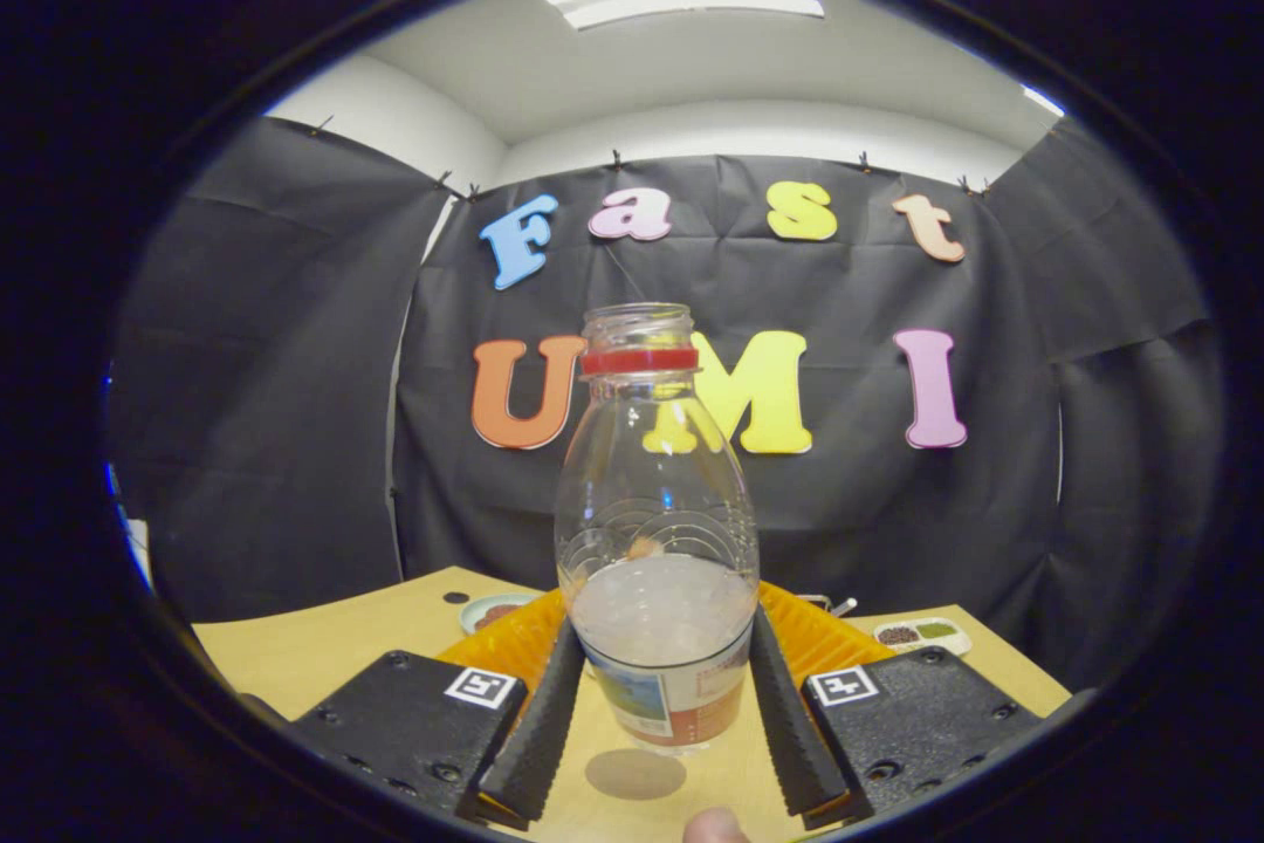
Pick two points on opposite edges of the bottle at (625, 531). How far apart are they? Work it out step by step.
Actual span ≈ 5.6 cm
Opposite edges: (555, 537), (754, 521)
Span in pixels = √((754 − 555)² + (537 − 521)²) = 200 px
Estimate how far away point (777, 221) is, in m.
0.812
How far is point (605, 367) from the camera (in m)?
0.095
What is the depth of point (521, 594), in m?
0.654
